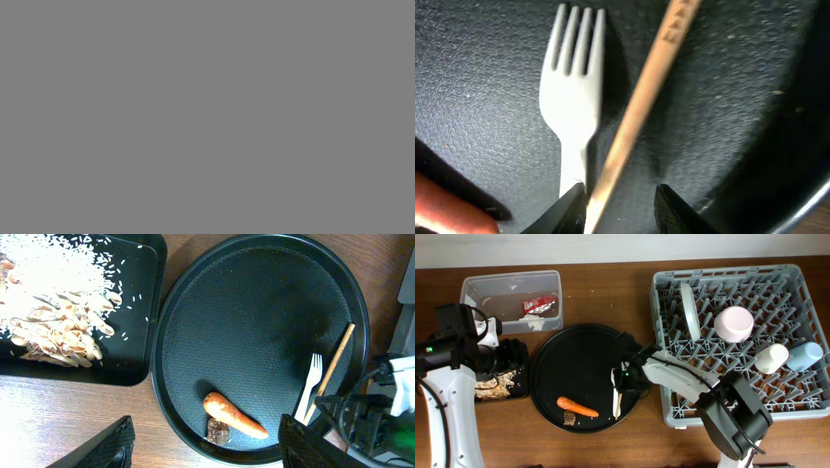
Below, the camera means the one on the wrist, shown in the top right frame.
- Horizontal and vertical move so the jaws point at the white plastic fork at (572, 91)? Use a full sentence.
- Lining up the fingers on the white plastic fork at (572, 91) means moving them 0.020 m left and 0.044 m up.
- Quick check: fingertips to the white plastic fork at (572, 91), along the approach axis, how far? Use a full sentence.
- The fingertips would draw even with the white plastic fork at (572, 91) after a forward move of 0.012 m.
